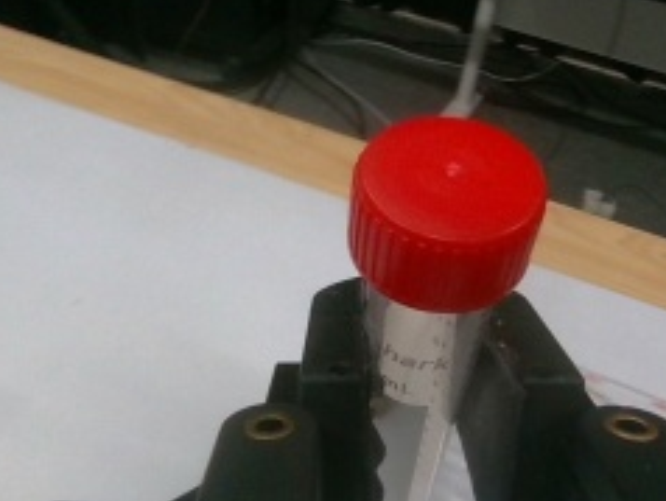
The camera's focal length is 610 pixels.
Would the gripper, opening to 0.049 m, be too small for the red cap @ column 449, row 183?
no

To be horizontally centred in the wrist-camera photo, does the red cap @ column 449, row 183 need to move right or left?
left

